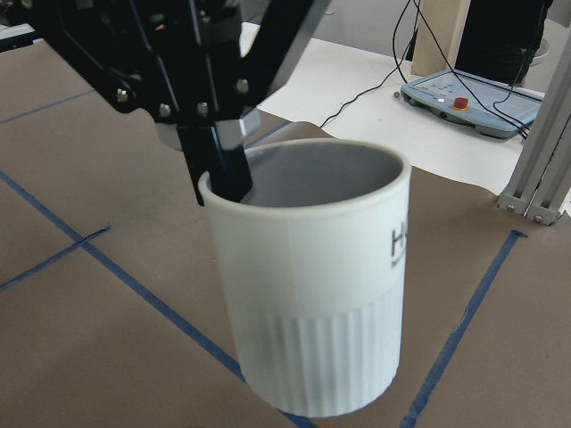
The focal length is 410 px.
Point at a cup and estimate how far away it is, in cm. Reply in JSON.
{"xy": [310, 249], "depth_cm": 16.3}
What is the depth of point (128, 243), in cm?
49.7
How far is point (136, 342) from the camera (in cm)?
39.0
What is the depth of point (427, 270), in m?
0.460
